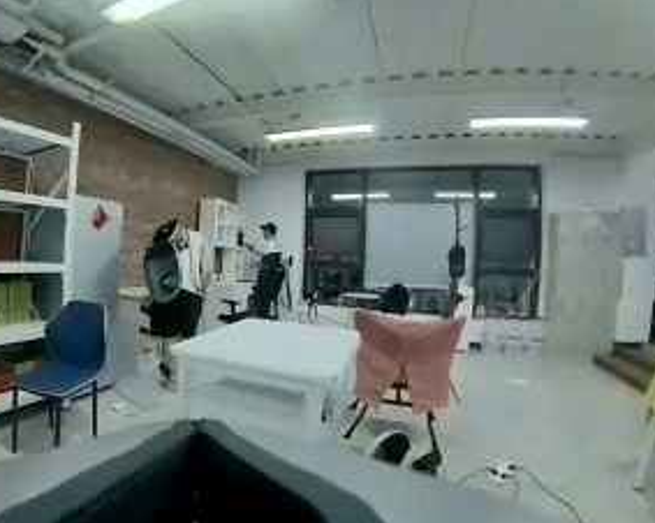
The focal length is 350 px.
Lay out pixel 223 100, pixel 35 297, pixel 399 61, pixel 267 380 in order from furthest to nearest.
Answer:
1. pixel 223 100
2. pixel 399 61
3. pixel 35 297
4. pixel 267 380

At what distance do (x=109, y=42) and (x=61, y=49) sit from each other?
467 mm

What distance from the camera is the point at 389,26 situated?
244.9 cm

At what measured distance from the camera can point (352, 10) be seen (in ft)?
7.326

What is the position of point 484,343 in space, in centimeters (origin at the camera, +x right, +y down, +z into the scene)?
(214.8, 107.9, 481.8)

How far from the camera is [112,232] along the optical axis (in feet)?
7.248

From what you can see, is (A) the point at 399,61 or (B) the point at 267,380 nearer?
(B) the point at 267,380

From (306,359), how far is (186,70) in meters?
2.902

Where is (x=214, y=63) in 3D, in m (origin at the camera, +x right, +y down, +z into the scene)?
(-0.917, -1.807, 2.763)

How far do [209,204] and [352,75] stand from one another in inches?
95.77

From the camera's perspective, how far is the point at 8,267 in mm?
1362

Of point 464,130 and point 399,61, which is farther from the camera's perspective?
point 464,130

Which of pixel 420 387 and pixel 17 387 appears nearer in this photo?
pixel 17 387

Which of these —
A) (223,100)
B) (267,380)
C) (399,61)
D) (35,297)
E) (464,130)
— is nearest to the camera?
(267,380)

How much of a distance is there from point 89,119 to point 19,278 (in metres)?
1.706

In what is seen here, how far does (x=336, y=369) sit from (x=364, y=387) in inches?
42.88

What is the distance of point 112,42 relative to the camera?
2135mm

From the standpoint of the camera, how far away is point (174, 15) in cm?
200.7

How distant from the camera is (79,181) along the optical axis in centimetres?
247.7

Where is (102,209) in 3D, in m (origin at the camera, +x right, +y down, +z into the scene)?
(-1.568, -0.380, 2.097)

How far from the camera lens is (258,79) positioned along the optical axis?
125.15 inches

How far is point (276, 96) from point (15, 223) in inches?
113.17

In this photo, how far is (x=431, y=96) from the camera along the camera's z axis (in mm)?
3238
